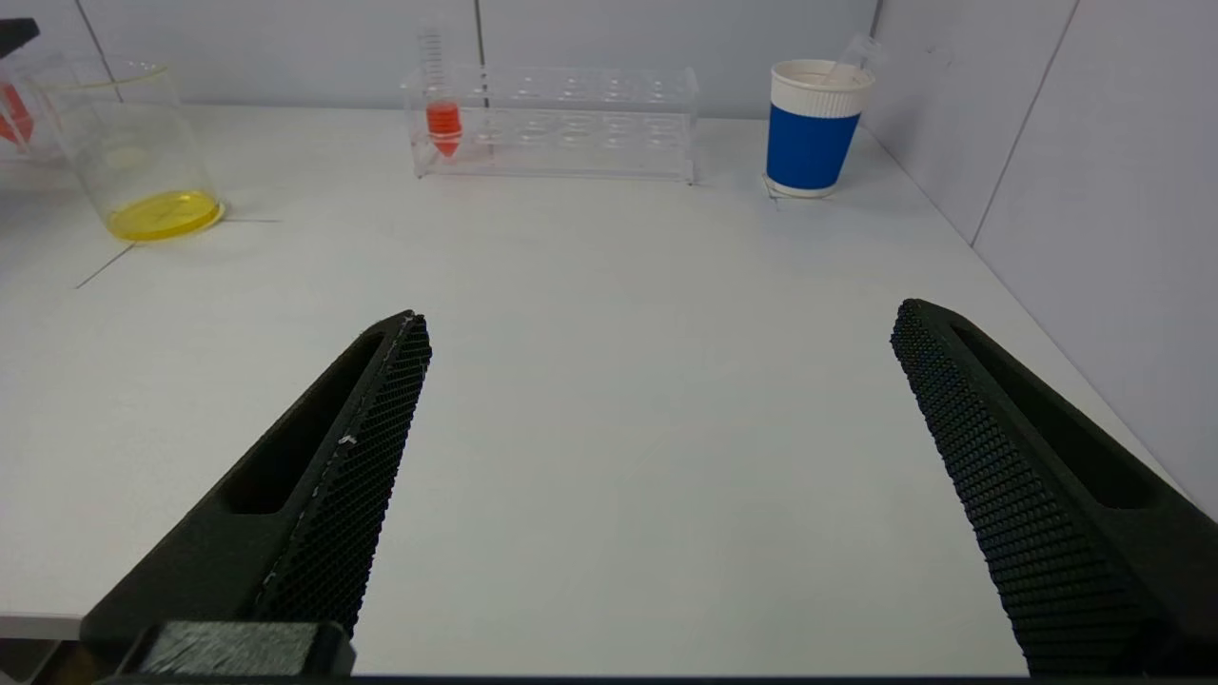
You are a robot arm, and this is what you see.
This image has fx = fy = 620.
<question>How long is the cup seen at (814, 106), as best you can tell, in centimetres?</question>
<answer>10.9 cm</answer>
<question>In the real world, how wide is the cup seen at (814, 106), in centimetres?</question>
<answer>6.2 cm</answer>
